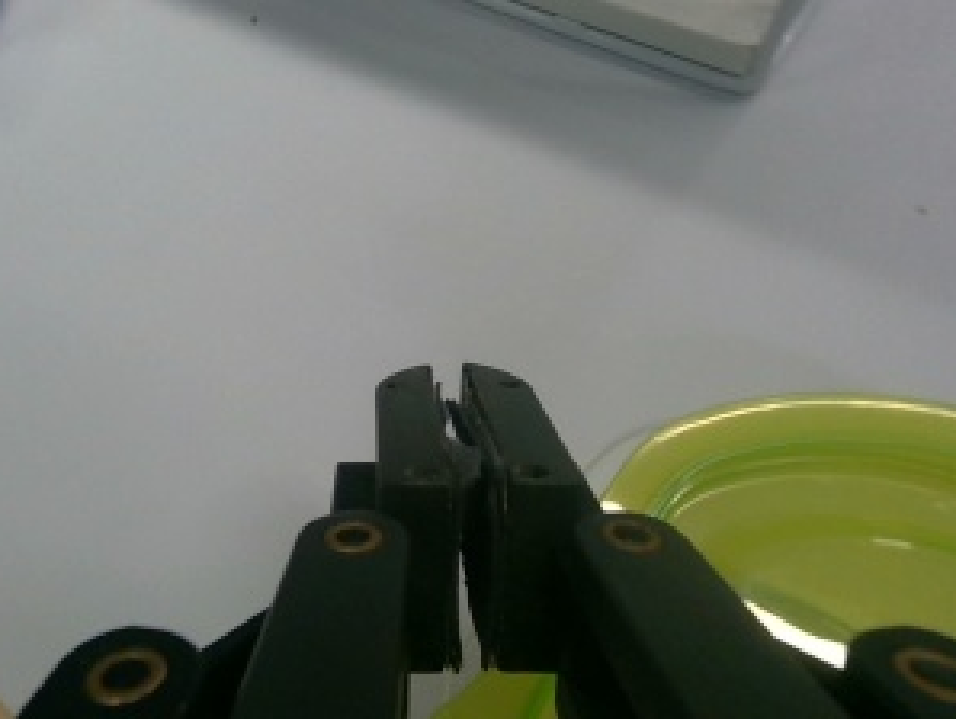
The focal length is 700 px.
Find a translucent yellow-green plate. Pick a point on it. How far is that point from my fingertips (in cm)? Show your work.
Where the fingertips would meet: pixel (441, 438), depth ≈ 11.2 cm
Translucent yellow-green plate: pixel (870, 508), depth ≈ 12.6 cm
Forward = object depth - fingertip depth = 12.6 - 11.2 = 1.4 cm
Right of the fingertips ≈ 7.9 cm
Down from the fingertips ≈ 1.4 cm
Straight-line distance = sqrt(forward^2 + right^2 + down^2) = sqrt(1.4^2 + 7.9^2 + 1.4^2) = 8.1 cm
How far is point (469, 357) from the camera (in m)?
0.178
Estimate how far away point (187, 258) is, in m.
0.205
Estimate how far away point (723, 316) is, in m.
0.172
